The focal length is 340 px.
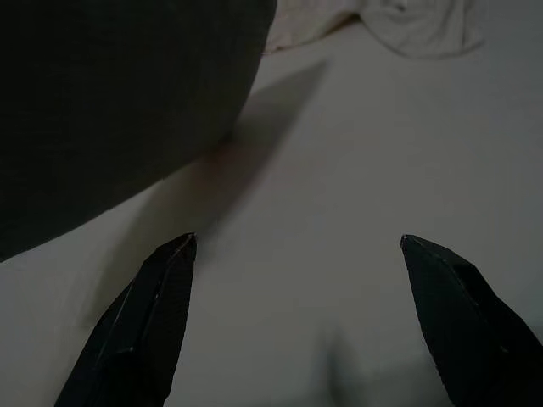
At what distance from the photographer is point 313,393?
7.89 inches

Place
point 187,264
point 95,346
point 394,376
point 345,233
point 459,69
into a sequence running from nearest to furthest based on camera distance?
point 95,346 < point 187,264 < point 394,376 < point 345,233 < point 459,69

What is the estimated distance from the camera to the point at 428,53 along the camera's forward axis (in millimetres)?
447

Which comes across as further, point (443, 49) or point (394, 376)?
point (443, 49)

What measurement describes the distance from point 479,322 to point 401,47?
0.47 m

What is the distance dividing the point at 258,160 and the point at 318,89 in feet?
0.50

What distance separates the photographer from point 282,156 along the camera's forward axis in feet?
1.28

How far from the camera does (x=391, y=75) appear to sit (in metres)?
0.44

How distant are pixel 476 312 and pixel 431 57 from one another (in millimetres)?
452

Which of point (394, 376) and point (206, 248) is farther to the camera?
point (206, 248)

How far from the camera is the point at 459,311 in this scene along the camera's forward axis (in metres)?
0.08

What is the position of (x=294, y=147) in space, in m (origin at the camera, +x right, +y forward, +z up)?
(0.027, 0.394, 0.058)

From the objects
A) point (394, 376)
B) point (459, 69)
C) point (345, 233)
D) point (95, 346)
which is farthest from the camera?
point (459, 69)

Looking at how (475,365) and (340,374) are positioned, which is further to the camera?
(340,374)

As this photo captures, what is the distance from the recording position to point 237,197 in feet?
1.20

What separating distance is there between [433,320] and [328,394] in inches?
5.32

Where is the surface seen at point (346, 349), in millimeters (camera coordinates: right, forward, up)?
(46, 210, -92)

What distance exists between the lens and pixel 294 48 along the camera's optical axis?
60.4 cm

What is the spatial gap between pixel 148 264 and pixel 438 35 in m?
0.51

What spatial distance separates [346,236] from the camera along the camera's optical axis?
273 millimetres

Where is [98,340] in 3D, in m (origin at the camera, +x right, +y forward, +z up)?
(-0.034, 0.068, -0.028)

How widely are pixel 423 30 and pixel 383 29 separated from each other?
56 millimetres

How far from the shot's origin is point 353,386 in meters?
0.20
